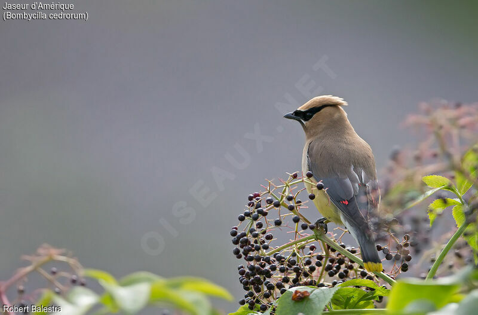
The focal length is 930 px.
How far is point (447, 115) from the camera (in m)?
0.375
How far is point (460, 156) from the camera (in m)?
0.372
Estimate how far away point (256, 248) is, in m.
0.459
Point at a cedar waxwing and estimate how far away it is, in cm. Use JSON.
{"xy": [340, 171], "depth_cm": 68.2}
